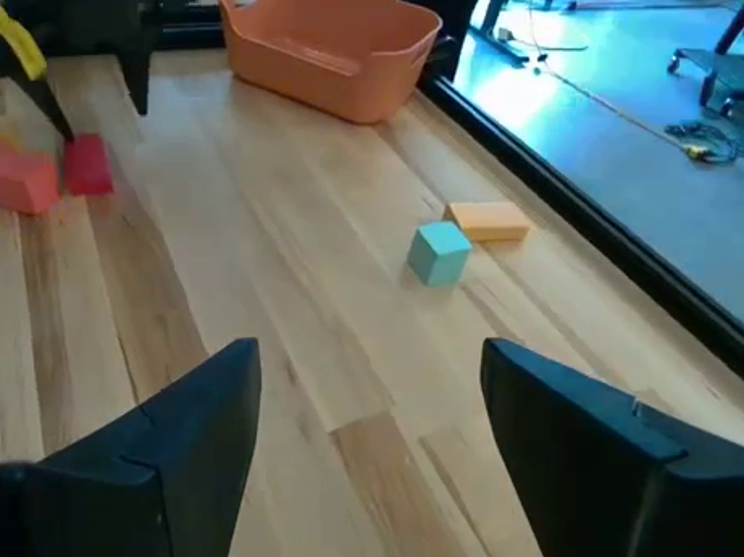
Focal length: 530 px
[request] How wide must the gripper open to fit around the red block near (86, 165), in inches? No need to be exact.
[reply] around 1 inch
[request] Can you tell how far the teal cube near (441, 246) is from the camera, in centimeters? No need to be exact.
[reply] around 35 centimeters
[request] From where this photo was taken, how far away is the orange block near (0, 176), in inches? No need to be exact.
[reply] around 13 inches
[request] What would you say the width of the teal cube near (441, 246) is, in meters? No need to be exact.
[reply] around 0.04 meters
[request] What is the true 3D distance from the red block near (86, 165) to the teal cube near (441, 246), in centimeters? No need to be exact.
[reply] around 26 centimeters
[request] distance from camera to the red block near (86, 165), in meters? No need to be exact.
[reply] around 0.38 meters
